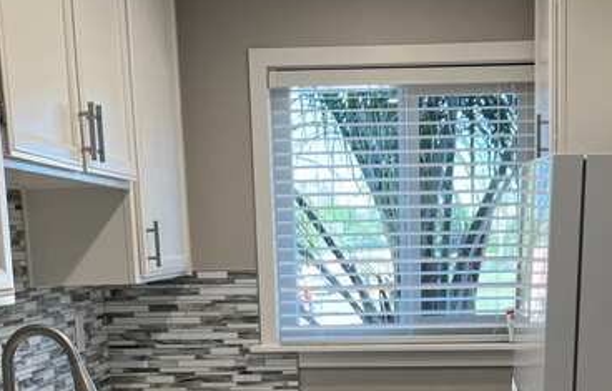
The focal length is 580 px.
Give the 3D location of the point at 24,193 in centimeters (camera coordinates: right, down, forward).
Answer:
(-82, 0, 177)

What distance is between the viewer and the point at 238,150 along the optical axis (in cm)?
220

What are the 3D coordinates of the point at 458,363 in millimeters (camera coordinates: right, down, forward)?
(565, 623, 2076)

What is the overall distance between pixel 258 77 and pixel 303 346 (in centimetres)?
101

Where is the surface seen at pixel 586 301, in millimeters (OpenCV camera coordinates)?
(618, 234, 1226)

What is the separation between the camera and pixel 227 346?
2182mm

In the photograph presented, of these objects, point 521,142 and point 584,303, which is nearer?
point 584,303

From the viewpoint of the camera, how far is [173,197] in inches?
80.5

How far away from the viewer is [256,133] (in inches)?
86.3

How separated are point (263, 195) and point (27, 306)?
0.86 m

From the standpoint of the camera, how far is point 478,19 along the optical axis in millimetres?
2100

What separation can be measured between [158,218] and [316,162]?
2.10 ft

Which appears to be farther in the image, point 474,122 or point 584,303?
point 474,122

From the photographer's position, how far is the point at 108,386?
2215 millimetres

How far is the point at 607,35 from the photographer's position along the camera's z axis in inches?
64.4

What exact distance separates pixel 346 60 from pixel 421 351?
1.10 m

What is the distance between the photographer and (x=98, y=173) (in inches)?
60.7

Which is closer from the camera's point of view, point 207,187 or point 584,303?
point 584,303

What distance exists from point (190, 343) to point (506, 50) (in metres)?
1.58

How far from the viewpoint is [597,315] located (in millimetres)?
1222

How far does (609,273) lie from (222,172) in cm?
140
